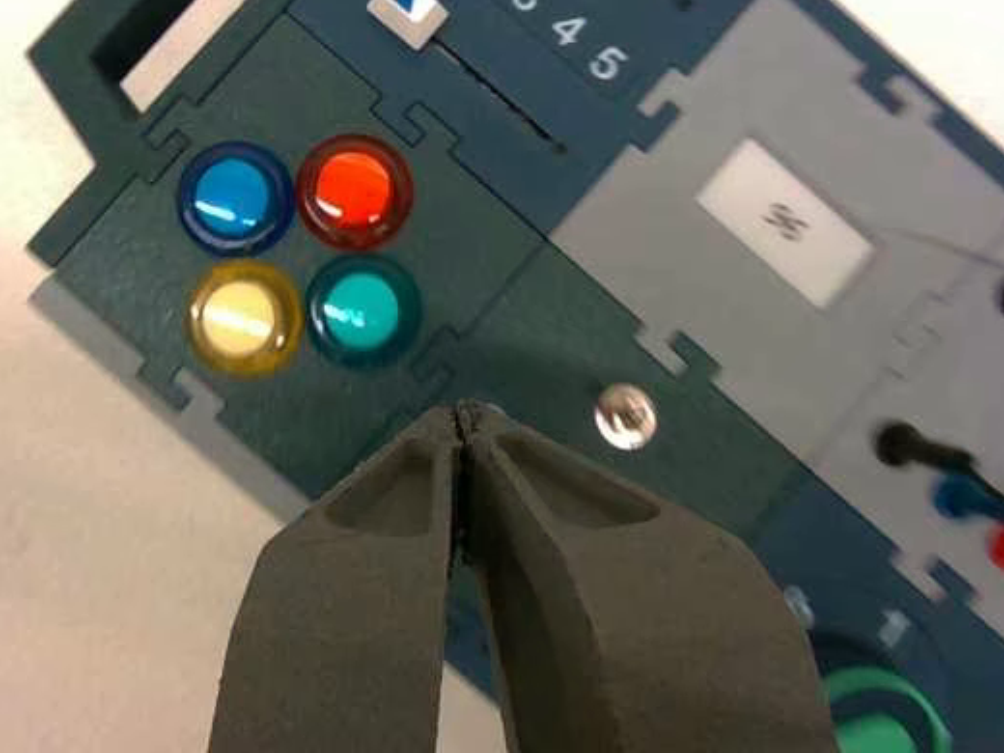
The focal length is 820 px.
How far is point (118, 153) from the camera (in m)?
0.232
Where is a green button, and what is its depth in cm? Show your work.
Position in the image: (362, 311)
Opposite edges: (307, 311), (421, 311)
Span in the image = 421 - 307 = 114 px
True span ≈ 3.2 cm
Depth = focal length * true span / span in the image = 820 * 3.2 / 114 = 23.0 cm
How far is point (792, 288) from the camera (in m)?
0.238
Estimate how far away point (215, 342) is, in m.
0.224
